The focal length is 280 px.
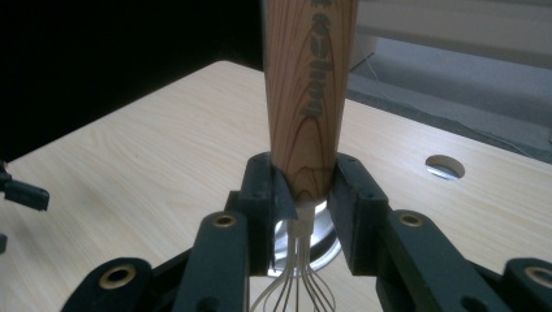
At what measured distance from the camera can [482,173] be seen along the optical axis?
0.375 metres

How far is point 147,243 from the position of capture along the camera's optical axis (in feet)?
1.074

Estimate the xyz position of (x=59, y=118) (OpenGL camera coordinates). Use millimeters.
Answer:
(-733, 125, -951)

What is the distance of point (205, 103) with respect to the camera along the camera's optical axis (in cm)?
54.2

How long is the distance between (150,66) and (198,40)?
0.279 m

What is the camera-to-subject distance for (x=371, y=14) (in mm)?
1510

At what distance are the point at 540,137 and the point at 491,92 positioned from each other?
422mm

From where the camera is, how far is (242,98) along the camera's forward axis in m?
0.548

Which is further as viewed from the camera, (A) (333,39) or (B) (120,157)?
(B) (120,157)

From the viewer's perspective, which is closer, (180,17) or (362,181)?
(362,181)

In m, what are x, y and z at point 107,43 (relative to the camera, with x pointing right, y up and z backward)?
(-0.588, 0.393, -0.982)

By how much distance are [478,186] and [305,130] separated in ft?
1.231

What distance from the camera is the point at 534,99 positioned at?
1615 mm

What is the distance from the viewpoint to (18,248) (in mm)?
334

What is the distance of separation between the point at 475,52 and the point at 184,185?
1.517 metres

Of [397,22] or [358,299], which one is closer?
[358,299]

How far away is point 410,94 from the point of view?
1.731 metres

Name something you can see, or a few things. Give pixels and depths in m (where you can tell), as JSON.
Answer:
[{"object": "wires", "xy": [294, 286]}, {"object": "wooden handle", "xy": [310, 83], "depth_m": 0.078}]
